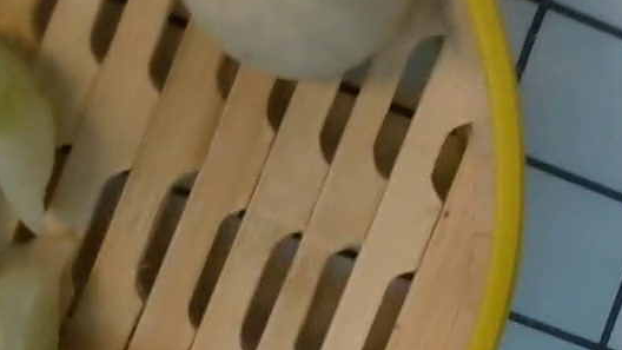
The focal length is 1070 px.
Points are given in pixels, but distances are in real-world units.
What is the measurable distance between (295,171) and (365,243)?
24 mm

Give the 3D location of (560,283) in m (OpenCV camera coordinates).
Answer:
(0.067, 0.029, 0.280)

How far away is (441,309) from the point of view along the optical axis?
25.4 centimetres

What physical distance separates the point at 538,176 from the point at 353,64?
0.240 ft

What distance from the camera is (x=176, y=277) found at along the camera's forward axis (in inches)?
10.06

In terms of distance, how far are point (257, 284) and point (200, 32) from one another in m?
0.060

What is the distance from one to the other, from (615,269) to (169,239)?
0.386 ft

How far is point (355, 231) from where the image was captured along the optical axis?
0.256 meters

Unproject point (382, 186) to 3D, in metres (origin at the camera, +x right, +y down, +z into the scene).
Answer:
(0.017, 0.003, 0.256)

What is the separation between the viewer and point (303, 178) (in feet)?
0.839

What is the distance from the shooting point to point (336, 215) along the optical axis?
25.6cm

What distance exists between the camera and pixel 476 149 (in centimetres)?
25.5

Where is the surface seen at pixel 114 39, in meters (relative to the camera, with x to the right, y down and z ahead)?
(-0.045, -0.031, 0.257)

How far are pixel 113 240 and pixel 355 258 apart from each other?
57 millimetres

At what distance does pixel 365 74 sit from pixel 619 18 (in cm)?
7.4

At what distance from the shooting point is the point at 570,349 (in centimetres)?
28.0

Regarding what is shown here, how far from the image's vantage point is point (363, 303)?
0.255 m

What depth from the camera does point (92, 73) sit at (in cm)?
25.7
